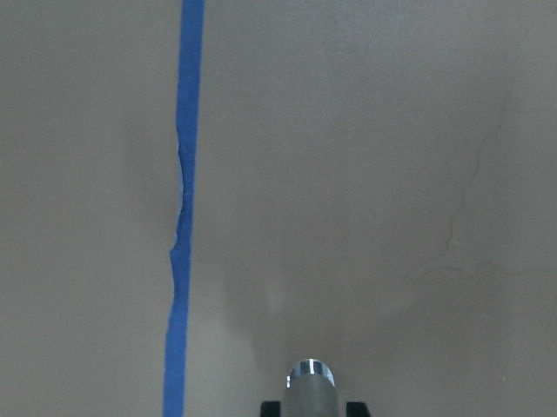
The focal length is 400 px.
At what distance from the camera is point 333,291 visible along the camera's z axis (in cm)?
18.4

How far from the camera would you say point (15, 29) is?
0.184 meters

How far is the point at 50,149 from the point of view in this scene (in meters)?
0.187

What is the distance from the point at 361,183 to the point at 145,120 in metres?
0.102

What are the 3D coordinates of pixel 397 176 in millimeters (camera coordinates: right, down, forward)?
(53, -14, 179)

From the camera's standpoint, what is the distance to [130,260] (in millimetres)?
188

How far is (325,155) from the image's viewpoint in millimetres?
180

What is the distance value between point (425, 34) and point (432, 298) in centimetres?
11.6

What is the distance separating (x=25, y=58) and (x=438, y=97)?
0.613 ft

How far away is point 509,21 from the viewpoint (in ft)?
0.562

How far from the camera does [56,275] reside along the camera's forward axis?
0.191m

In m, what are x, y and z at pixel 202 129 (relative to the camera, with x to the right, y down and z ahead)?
(-0.034, -0.035, 0.182)

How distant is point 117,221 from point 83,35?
0.086 meters

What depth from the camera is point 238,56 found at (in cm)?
17.9

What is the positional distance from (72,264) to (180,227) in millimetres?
55

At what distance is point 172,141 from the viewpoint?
18.3 centimetres

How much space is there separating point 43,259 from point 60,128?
2.46 inches

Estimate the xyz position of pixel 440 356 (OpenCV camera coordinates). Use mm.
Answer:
(74, 68, 183)
